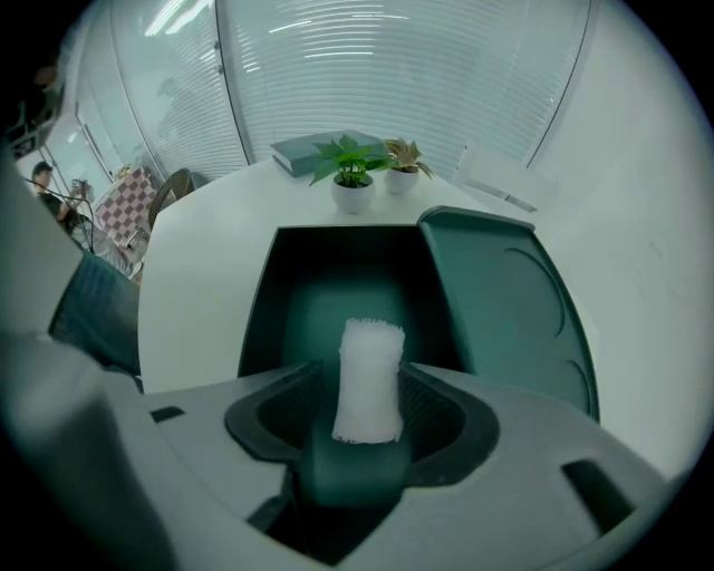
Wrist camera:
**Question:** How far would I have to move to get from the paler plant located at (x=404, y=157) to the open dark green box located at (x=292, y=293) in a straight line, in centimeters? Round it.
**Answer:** 24 cm

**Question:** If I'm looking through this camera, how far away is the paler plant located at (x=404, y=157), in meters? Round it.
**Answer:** 0.21 m

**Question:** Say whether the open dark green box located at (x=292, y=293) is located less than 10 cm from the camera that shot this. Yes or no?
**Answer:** No

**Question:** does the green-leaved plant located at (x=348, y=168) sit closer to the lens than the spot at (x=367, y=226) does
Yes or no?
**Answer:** No

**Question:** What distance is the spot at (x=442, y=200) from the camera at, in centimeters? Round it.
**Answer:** 28 cm

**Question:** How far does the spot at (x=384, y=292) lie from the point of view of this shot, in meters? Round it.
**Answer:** 0.18 m

